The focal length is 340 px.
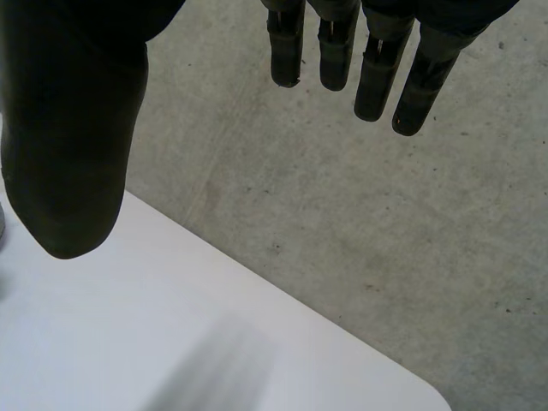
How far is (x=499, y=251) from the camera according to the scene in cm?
60.7

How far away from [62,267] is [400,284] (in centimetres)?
58.5

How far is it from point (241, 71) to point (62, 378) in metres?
0.576

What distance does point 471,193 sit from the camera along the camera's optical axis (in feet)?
1.984

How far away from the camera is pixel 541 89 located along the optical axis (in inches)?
21.84

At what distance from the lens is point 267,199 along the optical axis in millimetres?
701

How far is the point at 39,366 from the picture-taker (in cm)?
35.5

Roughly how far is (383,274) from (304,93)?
0.386 m

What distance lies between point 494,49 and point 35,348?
0.785m

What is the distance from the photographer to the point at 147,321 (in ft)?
1.536

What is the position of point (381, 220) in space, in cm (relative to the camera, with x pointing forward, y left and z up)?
(65.1, -21.3, -3.4)

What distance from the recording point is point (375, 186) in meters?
0.645

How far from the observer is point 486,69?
0.570 meters

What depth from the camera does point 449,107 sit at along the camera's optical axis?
0.593 metres

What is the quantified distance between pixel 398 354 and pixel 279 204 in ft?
1.280

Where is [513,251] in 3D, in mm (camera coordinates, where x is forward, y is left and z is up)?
(602, -436, -88)

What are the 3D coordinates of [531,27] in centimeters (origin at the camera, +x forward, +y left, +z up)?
(54.5, -42.4, 28.5)

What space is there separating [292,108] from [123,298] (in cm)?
44.8
